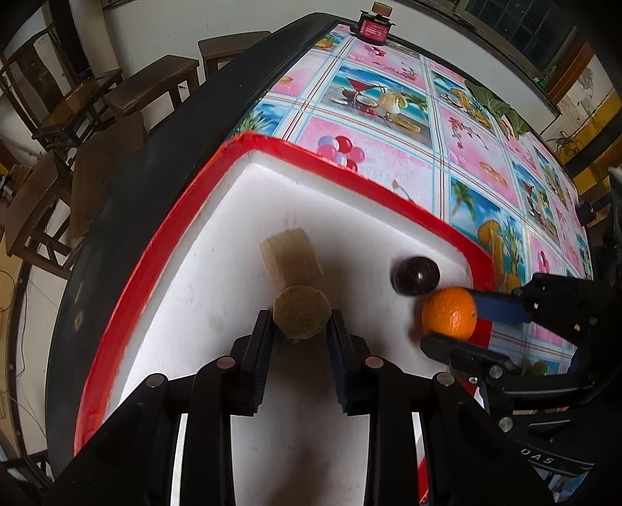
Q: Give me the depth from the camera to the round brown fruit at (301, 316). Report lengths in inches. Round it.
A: 4 inches
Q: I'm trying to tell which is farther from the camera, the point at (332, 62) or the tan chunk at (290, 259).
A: the point at (332, 62)
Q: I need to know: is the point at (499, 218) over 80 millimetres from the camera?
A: yes
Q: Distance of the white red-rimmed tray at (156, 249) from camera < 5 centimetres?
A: no
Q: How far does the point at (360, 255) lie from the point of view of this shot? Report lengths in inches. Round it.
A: 6 inches
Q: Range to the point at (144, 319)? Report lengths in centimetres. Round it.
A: 11 centimetres
